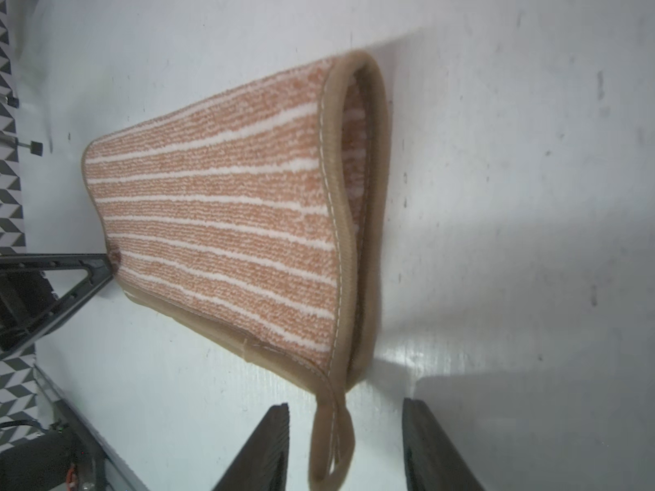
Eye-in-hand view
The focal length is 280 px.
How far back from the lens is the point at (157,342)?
Approximately 0.198 meters.
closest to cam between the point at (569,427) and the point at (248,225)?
The closer one is the point at (569,427).
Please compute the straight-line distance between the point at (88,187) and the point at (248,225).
Straight line: 0.215 meters.
